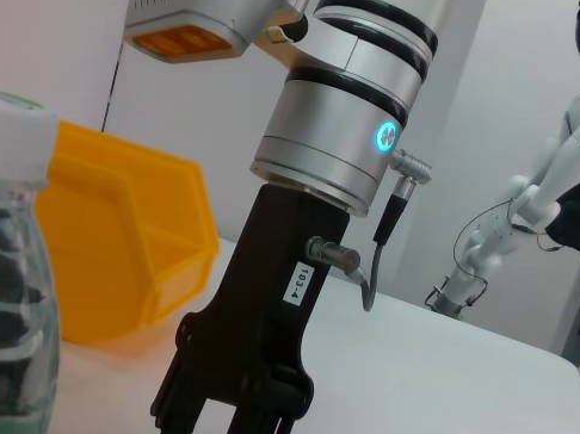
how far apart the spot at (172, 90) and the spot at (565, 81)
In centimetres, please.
165.0
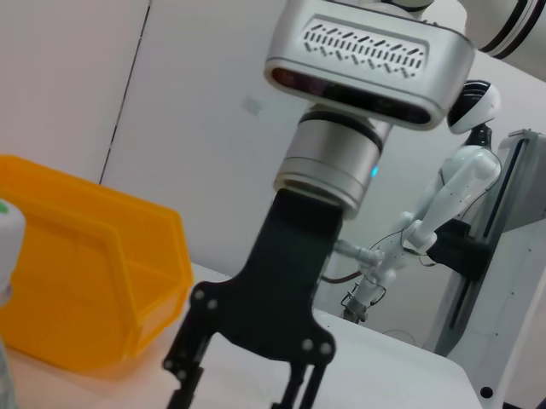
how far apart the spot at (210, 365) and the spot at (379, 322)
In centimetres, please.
194.1
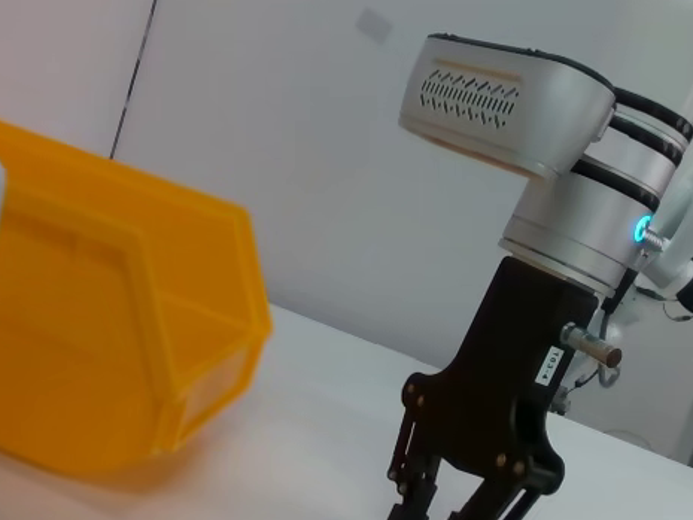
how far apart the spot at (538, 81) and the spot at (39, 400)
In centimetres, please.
25.1
